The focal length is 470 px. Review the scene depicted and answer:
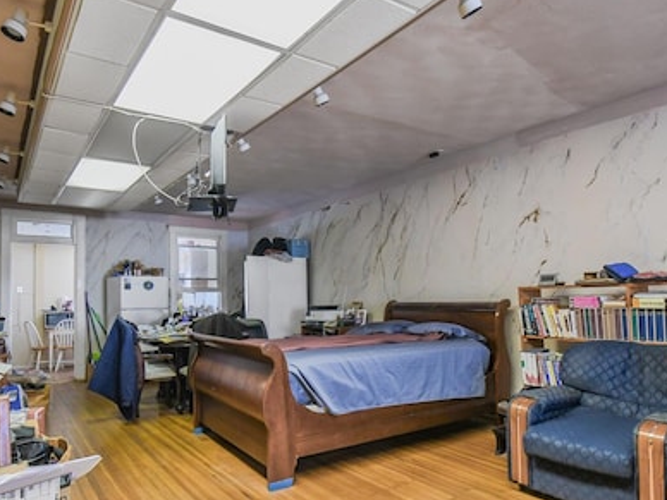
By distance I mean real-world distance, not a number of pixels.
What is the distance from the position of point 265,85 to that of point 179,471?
2.65 metres

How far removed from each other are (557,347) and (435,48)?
256cm

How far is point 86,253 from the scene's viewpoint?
286 inches

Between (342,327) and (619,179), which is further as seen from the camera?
(342,327)

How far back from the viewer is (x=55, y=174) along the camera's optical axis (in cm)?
497

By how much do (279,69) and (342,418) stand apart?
227 cm

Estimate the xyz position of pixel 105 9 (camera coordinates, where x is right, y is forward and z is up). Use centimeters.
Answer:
(-102, 223, 107)

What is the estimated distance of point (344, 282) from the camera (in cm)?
636

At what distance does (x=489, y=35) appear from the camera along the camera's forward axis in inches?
105

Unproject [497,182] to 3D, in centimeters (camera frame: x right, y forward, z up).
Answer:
(156, 444, 62)

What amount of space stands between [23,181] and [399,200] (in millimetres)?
4176

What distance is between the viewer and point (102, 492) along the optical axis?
9.39ft

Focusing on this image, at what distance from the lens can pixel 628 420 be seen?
8.57ft

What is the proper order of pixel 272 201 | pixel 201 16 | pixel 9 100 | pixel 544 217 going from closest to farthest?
pixel 201 16 → pixel 9 100 → pixel 544 217 → pixel 272 201

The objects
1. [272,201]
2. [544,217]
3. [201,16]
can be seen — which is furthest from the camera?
[272,201]

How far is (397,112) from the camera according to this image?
3.74 metres

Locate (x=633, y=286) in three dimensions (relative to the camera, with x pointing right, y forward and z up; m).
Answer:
(2.04, 3.09, -0.25)

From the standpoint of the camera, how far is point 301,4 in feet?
7.30

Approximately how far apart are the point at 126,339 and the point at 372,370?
2647mm

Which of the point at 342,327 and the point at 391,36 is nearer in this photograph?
the point at 391,36

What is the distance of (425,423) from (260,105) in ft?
8.77

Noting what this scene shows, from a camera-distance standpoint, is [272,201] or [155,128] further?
[272,201]

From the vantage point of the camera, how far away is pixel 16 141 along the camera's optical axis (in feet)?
14.6
